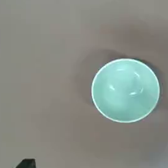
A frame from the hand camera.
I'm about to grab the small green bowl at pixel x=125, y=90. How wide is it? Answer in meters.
0.124 m
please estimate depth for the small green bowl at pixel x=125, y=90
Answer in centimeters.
45.8 cm
